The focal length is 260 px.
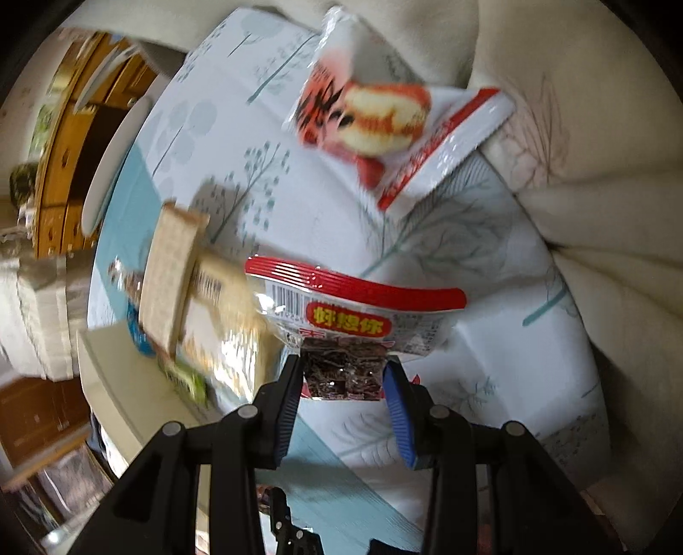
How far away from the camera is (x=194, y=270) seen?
0.171m

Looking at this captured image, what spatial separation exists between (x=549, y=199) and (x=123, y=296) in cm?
45.3

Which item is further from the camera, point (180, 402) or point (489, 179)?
point (180, 402)

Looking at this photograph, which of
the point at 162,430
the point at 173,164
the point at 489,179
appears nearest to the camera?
the point at 162,430

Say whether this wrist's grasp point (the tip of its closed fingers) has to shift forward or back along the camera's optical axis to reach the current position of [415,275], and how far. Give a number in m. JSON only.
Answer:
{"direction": "forward", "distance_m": 0.023}

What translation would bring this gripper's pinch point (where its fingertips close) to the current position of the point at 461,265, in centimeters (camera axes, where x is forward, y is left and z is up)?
(1.3, -6.9, 5.3)

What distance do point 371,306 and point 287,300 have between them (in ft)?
0.106

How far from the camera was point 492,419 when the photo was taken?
0.155 metres

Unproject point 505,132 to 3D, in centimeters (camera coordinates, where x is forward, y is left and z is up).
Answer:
(10.0, -8.6, 8.5)

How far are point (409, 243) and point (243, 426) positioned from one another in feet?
0.418

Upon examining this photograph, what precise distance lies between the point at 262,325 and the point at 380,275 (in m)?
0.083

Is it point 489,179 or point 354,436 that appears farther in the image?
point 354,436

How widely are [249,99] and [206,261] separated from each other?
0.134 meters

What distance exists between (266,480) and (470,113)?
0.383 meters

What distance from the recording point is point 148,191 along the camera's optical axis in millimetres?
212

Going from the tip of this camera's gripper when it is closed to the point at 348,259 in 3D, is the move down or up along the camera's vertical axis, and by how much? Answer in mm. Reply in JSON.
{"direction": "up", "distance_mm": 58}

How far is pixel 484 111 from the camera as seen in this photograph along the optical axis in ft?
0.252

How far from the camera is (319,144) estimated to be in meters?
0.110

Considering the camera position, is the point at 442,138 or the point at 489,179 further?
the point at 489,179

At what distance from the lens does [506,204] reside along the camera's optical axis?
125 millimetres

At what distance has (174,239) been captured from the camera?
0.160 m

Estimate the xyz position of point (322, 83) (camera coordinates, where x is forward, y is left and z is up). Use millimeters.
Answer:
(91, 9, 96)

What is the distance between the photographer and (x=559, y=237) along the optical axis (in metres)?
0.111

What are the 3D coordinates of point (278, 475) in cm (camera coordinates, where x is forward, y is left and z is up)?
(24.4, 7.4, -21.1)

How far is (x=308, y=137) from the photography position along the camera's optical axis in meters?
0.111

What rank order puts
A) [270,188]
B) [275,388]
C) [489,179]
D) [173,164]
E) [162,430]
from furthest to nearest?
[173,164] > [270,188] > [489,179] > [275,388] > [162,430]

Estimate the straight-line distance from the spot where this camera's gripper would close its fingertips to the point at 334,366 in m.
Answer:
0.018
